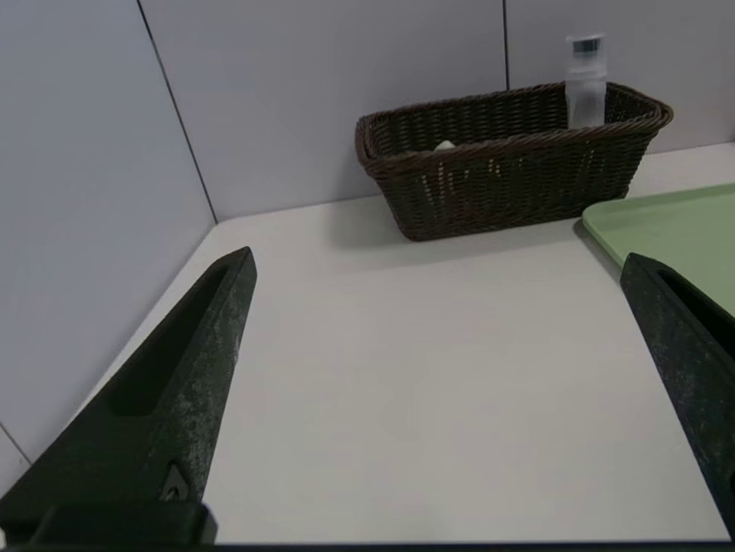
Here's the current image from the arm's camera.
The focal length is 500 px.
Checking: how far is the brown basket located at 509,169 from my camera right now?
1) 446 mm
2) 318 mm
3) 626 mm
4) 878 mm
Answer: 1) 446 mm
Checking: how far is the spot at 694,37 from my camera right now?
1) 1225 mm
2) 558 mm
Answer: 2) 558 mm
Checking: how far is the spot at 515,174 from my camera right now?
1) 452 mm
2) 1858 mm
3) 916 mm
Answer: 1) 452 mm
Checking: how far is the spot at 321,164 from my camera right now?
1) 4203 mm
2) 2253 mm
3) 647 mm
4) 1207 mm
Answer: 3) 647 mm
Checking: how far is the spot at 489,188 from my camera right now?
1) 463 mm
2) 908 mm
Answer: 1) 463 mm
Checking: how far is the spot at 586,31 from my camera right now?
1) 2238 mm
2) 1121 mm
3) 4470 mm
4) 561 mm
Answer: 4) 561 mm
